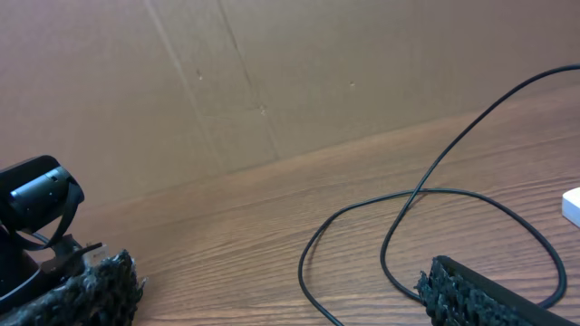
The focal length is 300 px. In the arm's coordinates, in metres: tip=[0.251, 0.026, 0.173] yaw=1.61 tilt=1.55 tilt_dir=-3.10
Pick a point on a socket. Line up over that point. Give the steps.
Socket: at (573, 207)
Where the gripper would land: below the image
Gap right in the image: about 0.228 m
Gap up in the image: about 0.162 m
Image right, in the arm's axes = (cos(yaw), sin(yaw)) = (cos(1.61), sin(1.61)) = (-0.039, 0.999)
Image up, in the arm's axes = (-sin(yaw), cos(yaw)) = (-0.999, -0.039)
Move = gap right * image right + gap up * image up = 0.228 * (-0.039, 0.999) + 0.162 * (-0.999, -0.039) = (-0.171, 0.221) m
New position = tip + move = (0.251, 0.026) + (-0.171, 0.221) = (0.080, 0.247) m
Distance to move = sqrt((-0.171)^2 + 0.221^2) = 0.279 m
Lined up before moving (within 0.02 m)? 0.279 >= 0.02, so no
